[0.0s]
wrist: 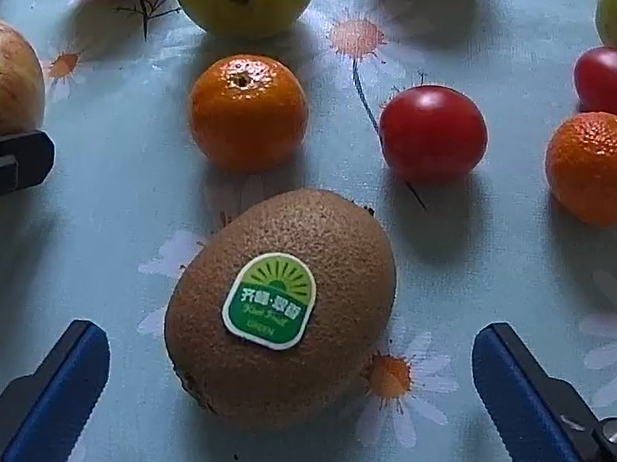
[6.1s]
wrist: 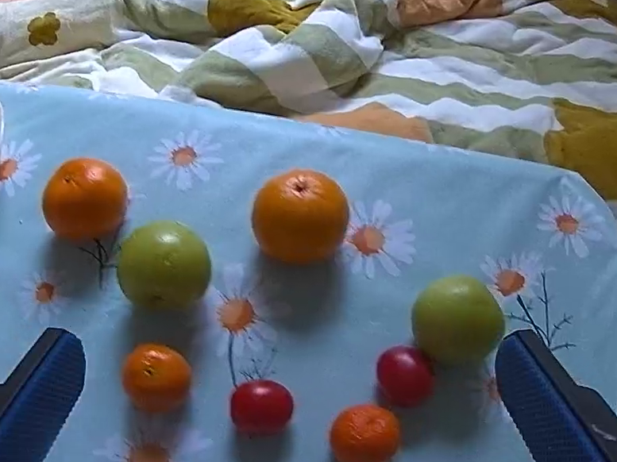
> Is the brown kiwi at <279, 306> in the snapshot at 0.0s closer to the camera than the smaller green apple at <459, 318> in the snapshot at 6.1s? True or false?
True
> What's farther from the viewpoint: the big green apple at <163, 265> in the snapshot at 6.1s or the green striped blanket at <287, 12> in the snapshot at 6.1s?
The green striped blanket
